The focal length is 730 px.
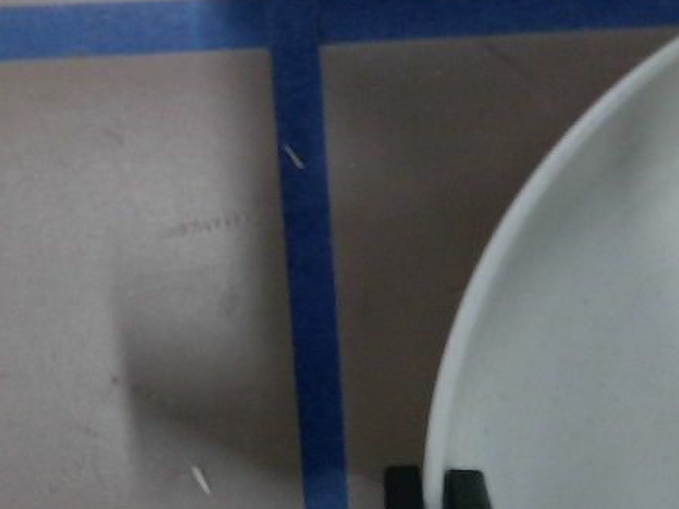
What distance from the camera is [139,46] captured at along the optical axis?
0.147 meters

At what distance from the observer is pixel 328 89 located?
0.496ft

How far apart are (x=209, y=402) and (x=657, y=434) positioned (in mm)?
108

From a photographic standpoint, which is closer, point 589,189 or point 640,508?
point 589,189

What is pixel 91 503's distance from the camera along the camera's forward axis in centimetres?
16.3

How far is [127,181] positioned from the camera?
0.151m

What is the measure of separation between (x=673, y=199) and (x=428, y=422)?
75 mm

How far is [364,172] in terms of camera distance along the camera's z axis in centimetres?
15.5

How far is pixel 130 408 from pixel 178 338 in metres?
0.019

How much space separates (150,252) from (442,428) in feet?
0.235

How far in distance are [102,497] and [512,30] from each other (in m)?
0.135

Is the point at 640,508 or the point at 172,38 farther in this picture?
the point at 640,508

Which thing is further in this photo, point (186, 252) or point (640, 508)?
point (640, 508)

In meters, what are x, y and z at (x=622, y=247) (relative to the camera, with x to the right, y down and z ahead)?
(0.064, -0.002, 0.164)

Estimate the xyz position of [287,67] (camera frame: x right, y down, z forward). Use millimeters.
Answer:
(-10, -38, 150)

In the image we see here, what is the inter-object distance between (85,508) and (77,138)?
81mm

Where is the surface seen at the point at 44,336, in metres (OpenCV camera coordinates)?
(-0.062, 0.017, 0.155)

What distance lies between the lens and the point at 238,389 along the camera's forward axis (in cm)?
16.1

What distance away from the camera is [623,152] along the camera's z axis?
154mm

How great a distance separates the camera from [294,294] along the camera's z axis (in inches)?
6.24

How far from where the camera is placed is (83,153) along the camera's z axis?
0.149m
